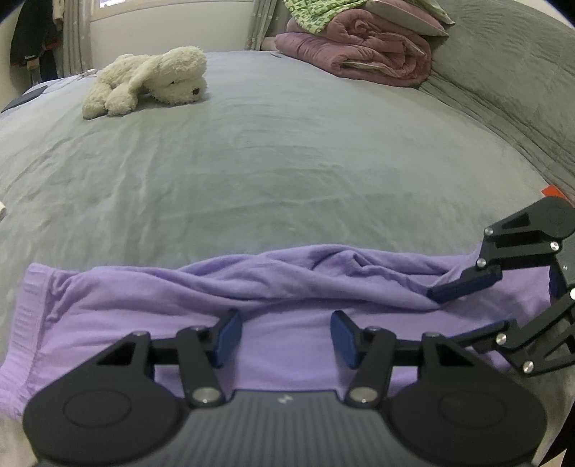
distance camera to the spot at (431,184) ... 31.0 cm
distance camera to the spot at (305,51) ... 86.7 cm
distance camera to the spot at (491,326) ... 12.6 cm
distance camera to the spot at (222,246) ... 19.5 cm
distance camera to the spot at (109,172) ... 24.7 cm
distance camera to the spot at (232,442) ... 4.3 cm
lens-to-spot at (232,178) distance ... 25.8 cm
